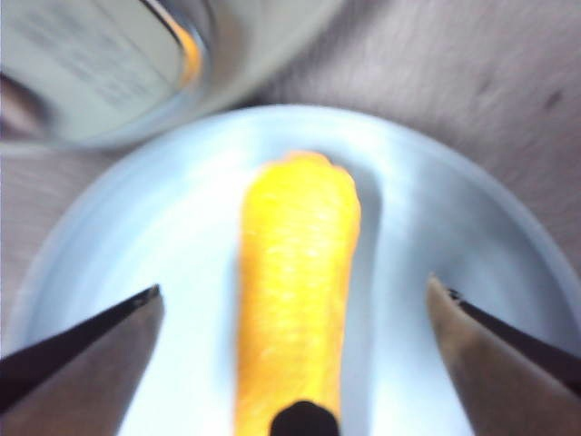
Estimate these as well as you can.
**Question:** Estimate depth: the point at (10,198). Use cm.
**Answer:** Roughly 19.4 cm

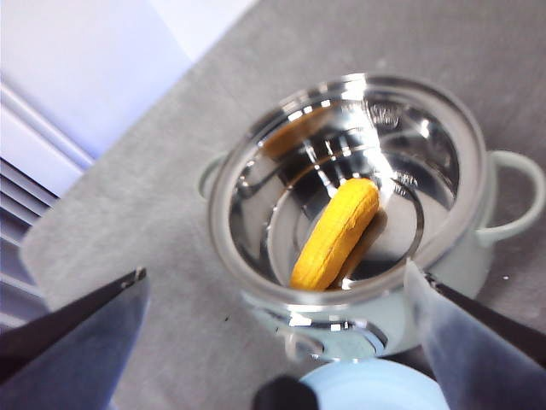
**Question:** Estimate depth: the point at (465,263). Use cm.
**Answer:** Roughly 27.1 cm

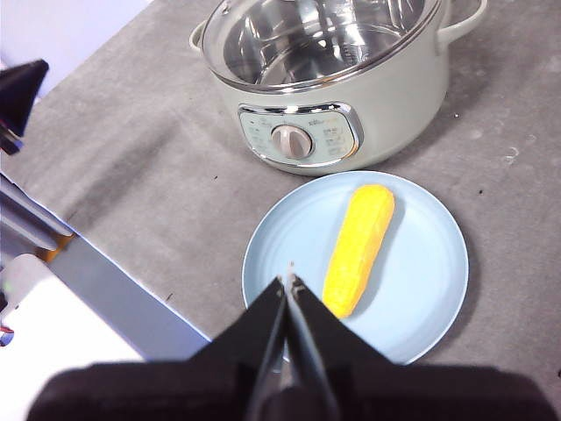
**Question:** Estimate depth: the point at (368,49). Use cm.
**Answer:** Roughly 48.9 cm

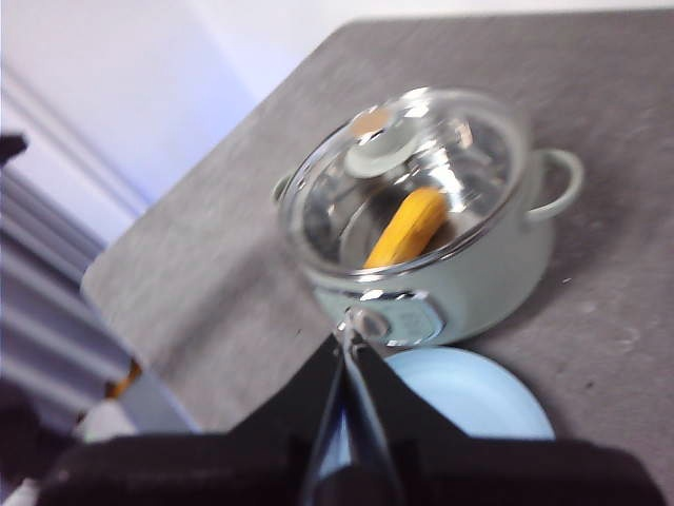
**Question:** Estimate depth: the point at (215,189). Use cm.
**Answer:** Roughly 82.7 cm

